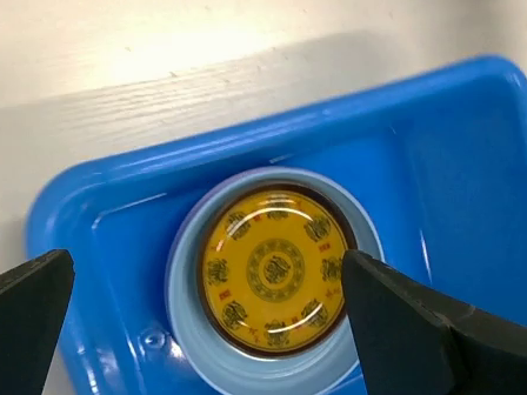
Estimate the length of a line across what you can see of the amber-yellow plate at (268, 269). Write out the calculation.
Physical size ≈ 14.5 cm
Edge pixels: (260, 354), (289, 184)
Size in the image = √((289 − 260)² + (354 − 184)²) = 172 px
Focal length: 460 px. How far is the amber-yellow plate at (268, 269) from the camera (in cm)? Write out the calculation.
Distance = focal length × physical size / size in the image = 460 × 14.5 / 172 = 38.8 cm
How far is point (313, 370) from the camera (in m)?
0.399
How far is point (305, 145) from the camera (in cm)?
38.3
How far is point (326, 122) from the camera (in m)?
0.303
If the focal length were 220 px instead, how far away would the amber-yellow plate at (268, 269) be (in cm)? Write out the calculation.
Distance = focal length × physical size / size in the image = 220 × 14.5 / 172 = 18.5 cm
